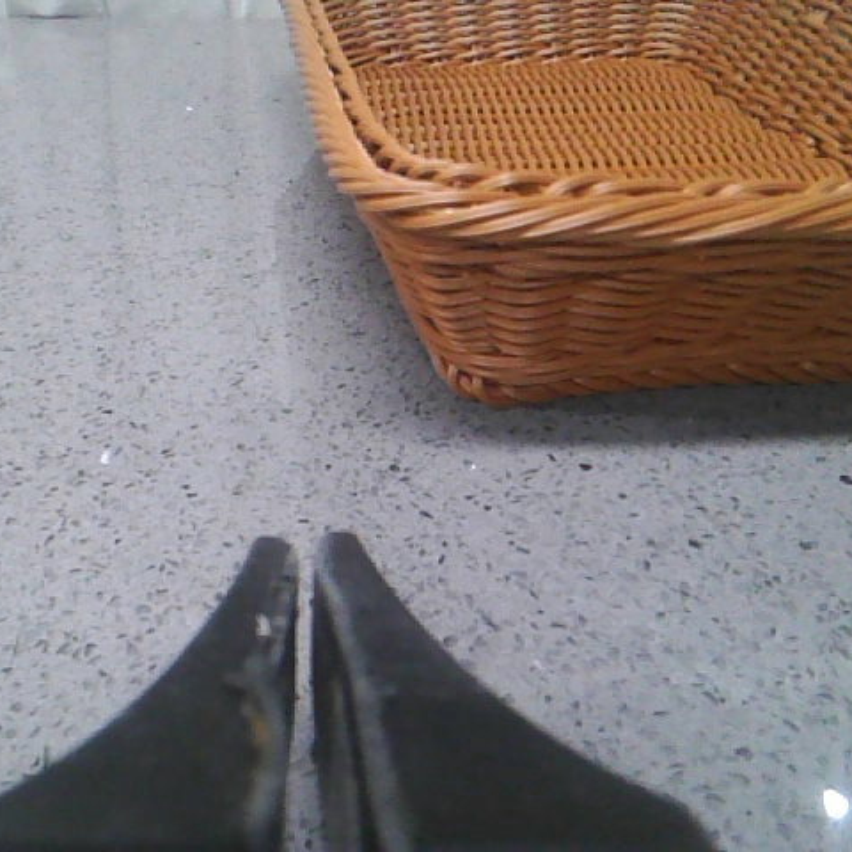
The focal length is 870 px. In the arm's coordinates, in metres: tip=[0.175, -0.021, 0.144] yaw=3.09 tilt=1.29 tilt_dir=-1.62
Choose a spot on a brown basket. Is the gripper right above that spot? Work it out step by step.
Brown basket: pixel (584, 233)
Where the gripper would land: (287, 800)
Error right in the picture ≈ 0.054 m
Error up in the picture ≈ 0.080 m
Picture right, in the arm's axes = (cos(yaw), sin(yaw)) = (cos(3.09), sin(3.09)) = (-0.999, 0.052)
Picture up, in the arm's axes = (-sin(yaw), cos(yaw)) = (-0.052, -0.999)
Move = error right × picture right + error up × picture up = 0.054 × (-0.999, 0.052) + 0.080 × (-0.052, -0.999) = (-0.058, -0.077) m
Target = tip + move = (0.175, -0.021) + (-0.058, -0.077) = (0.117, -0.098) m
Distance to move = √((-0.058)² + (-0.077)²) = 0.096 m
Lined up (within 0.02 m)? 0.096 ≥ 0.02, so no
